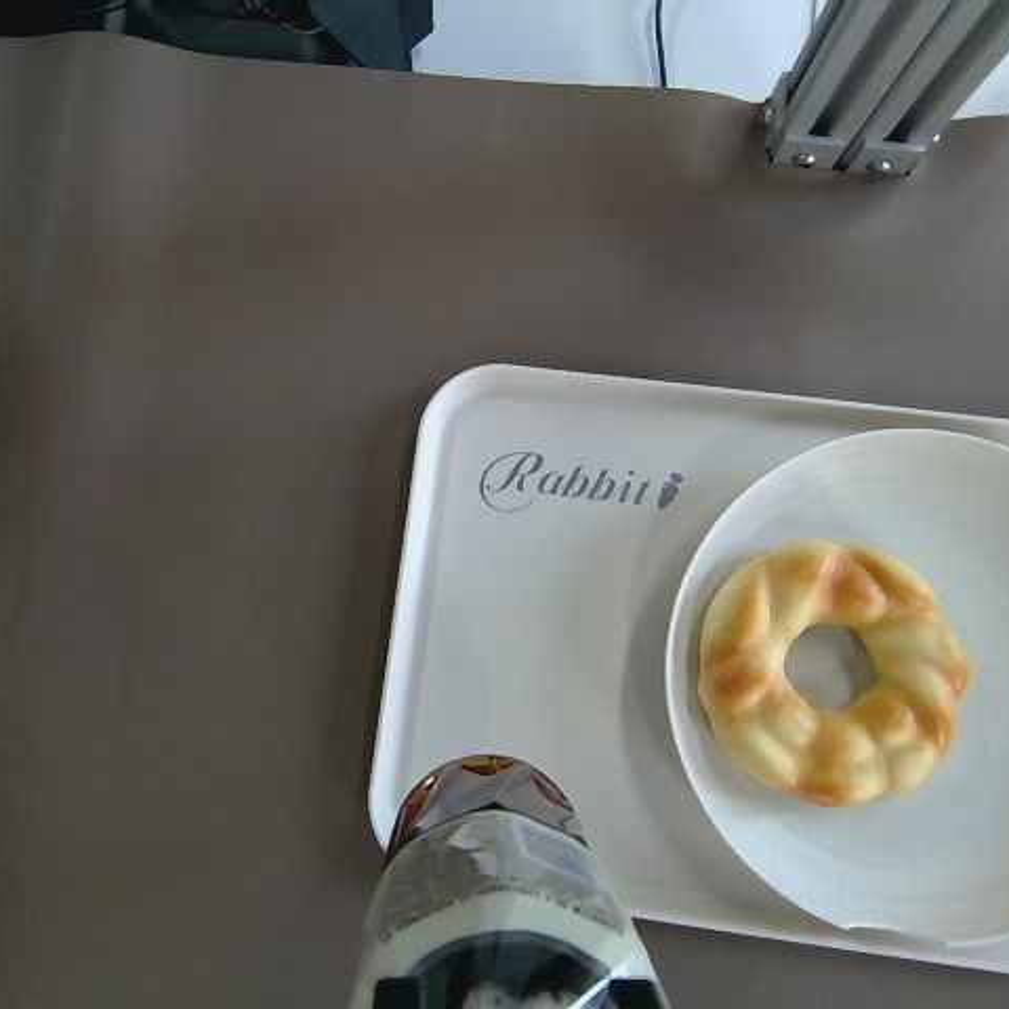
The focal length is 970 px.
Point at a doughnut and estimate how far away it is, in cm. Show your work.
Position in the image: (865, 751)
Opposite edges: (703, 635), (955, 708)
Span in pixels = sqrt((955 - 703)^2 + (708 - 635)^2) = 262 px
Actual span ≈ 9.8 cm
Depth = focal length * actual span / span in pixels = 970 * 9.8 / 262 = 36.3 cm
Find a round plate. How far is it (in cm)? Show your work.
Position in the image: (982, 856)
Opposite edges: (883, 431), (883, 928)
Span in pixels = 928 - 431 = 497 px
Actual span ≈ 19.6 cm
Depth = focal length * actual span / span in pixels = 970 * 19.6 / 497 = 38.3 cm
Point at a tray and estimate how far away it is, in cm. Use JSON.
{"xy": [566, 488], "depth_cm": 42.7}
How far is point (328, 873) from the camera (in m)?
0.41
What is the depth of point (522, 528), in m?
0.43
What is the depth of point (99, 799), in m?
0.42
